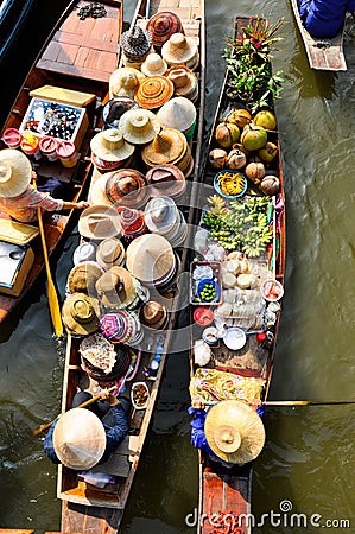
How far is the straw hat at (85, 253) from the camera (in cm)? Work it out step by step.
Edge pixels: (74, 265), (95, 245)
Real size ≈ 32.5 cm
Apparent size = √((95 − 74)² + (265 − 245)²) = 29 px
Focal length ≈ 490 px
Distance from the camera = focal length × real size / apparent size = 490 × 32.5 / 29 = 549.1 cm
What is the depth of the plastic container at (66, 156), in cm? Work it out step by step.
Edge pixels: (67, 141), (67, 168)
Real size ≈ 36.3 cm
Apparent size = 168 − 141 = 27 px
Distance from the camera = focal length × real size / apparent size = 490 × 36.3 / 27 = 658.8 cm
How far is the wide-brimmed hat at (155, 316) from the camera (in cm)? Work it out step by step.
Edge pixels: (153, 300), (153, 329)
Real size ≈ 30.0 cm
Apparent size = 329 − 300 = 29 px
Distance from the camera = focal length × real size / apparent size = 490 × 30.0 / 29 = 506.9 cm
